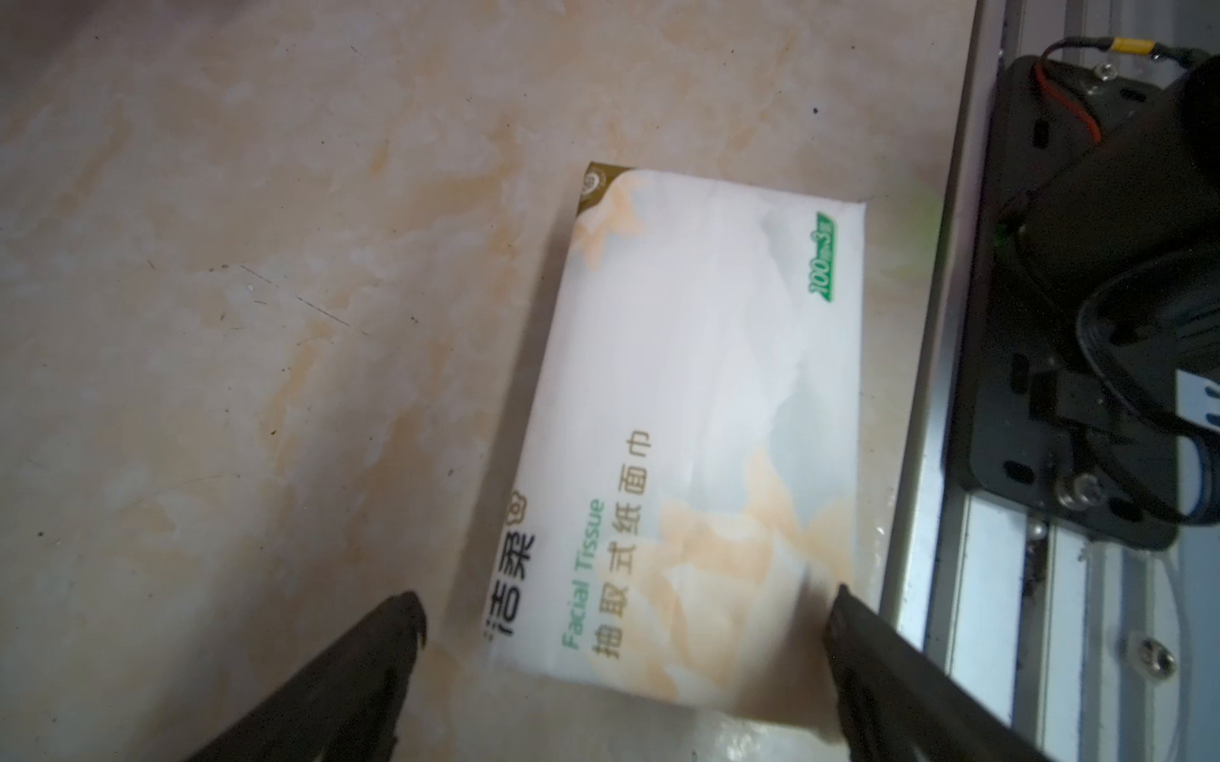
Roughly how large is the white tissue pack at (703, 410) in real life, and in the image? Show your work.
Real size: about 12.8 cm
Edges: (649, 696), (746, 186)
Size in pixels = sqrt((746 - 649)^2 + (696 - 186)^2) = 519 px
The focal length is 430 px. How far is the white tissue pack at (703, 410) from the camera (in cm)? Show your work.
Distance = focal length * real size / size in pixels = 430 * 12.8 / 519 = 10.6 cm
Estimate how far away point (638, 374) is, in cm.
11.0
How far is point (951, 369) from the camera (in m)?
0.172
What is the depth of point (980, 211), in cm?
19.0
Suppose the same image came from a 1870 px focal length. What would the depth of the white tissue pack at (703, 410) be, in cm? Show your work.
Distance = focal length * real size / size in pixels = 1870 * 12.8 / 519 = 46.1 cm
